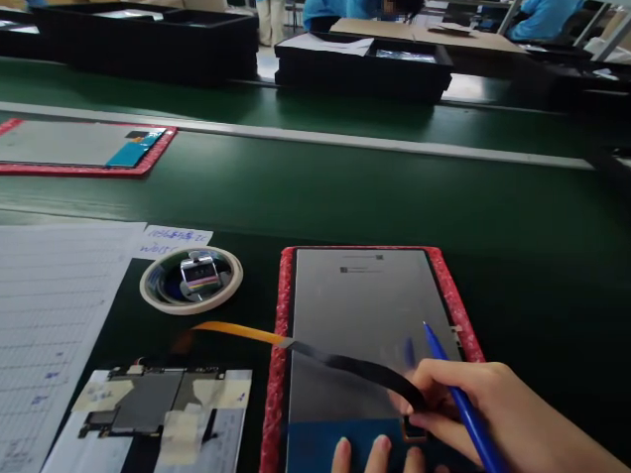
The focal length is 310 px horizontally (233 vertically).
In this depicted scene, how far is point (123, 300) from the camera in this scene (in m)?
0.337

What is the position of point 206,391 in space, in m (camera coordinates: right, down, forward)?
(-0.089, 0.167, 0.273)

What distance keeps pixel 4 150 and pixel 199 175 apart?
0.340 meters

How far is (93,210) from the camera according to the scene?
0.448 meters

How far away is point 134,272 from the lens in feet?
1.181

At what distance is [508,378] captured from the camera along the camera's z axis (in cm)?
21.2

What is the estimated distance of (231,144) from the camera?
57.1cm

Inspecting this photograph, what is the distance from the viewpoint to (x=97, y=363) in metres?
0.292

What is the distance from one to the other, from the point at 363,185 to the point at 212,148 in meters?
0.293

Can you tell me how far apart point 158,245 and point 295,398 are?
0.268m

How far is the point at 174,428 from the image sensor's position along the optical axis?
25.5cm

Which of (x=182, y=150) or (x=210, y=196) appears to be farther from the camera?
(x=182, y=150)

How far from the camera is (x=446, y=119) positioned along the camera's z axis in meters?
0.803

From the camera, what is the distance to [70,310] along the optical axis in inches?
12.92

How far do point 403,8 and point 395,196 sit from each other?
1.991 m

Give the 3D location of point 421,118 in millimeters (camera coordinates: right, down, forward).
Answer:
(287, -422, 782)

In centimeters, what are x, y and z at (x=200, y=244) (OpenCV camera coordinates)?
(-14.1, 1.1, 39.1)

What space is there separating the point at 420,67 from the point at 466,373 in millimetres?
827

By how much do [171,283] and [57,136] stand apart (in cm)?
49.6
